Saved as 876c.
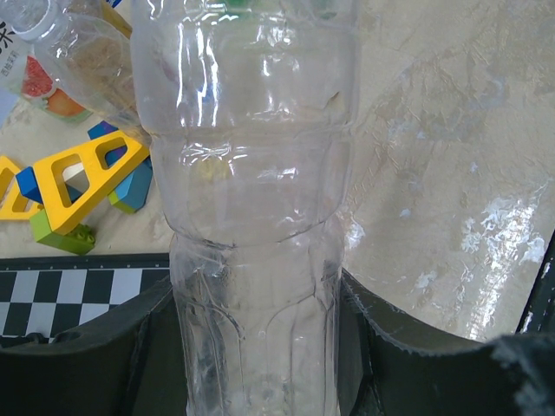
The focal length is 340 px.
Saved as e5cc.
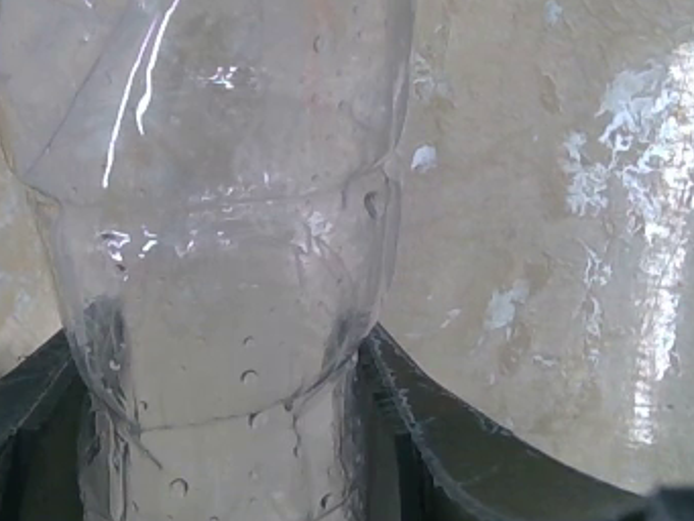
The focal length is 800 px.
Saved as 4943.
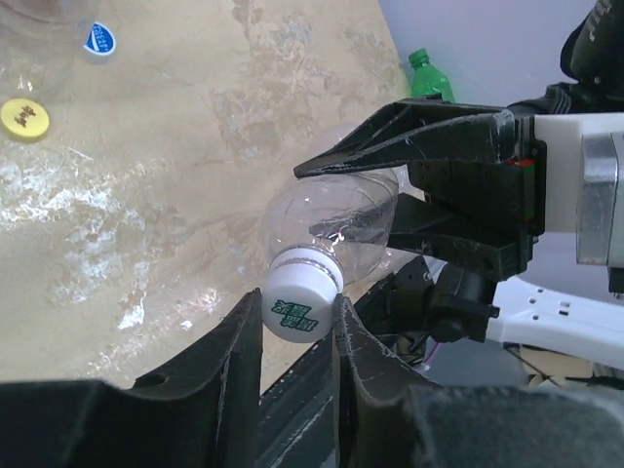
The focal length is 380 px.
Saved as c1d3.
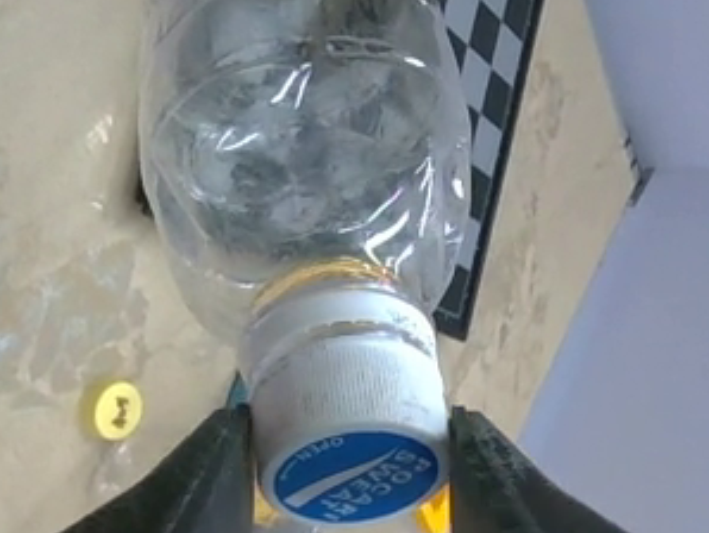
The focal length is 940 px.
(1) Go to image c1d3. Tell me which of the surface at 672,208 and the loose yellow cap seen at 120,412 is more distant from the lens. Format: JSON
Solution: {"answer": "surface at 672,208"}
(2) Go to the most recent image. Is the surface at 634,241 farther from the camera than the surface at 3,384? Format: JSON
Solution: {"answer": true}
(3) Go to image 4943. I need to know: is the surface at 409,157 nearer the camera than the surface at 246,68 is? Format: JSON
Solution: {"answer": true}
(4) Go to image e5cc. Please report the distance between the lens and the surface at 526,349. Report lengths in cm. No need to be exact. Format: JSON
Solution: {"answer_cm": 27}
